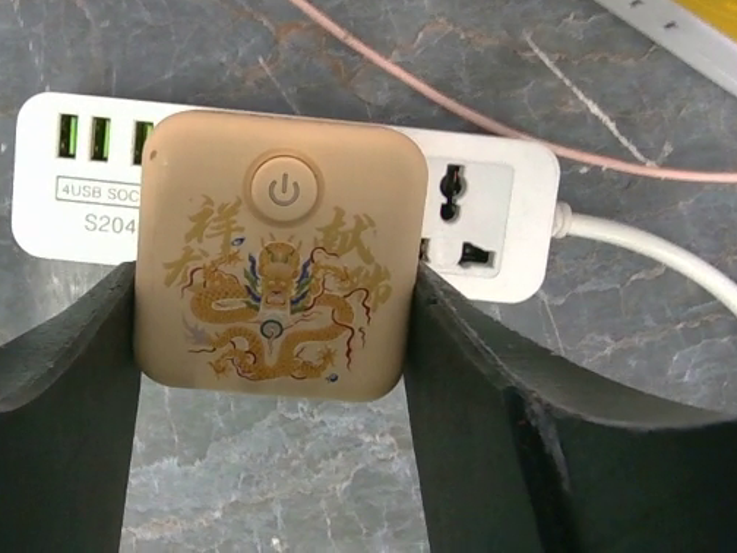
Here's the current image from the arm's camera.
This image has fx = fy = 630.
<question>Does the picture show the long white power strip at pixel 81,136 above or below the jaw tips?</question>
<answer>Above</answer>
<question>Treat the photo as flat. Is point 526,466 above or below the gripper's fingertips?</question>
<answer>Below</answer>
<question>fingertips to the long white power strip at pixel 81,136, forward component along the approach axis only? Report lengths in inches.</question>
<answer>1.9 inches</answer>
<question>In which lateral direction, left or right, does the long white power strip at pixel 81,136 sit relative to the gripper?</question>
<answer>Left</answer>
